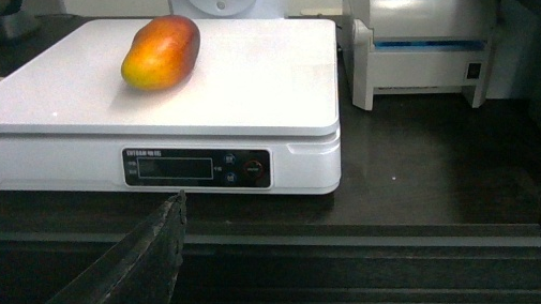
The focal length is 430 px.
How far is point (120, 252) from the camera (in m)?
0.08
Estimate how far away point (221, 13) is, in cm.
67.5
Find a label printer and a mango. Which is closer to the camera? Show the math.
Label printer: pixel (422, 26), depth ~ 50.8 cm
Mango: pixel (161, 52), depth ~ 40.4 cm
Comparison: 40.4 < 50.8
Closer to the camera: mango
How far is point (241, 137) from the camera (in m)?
0.38
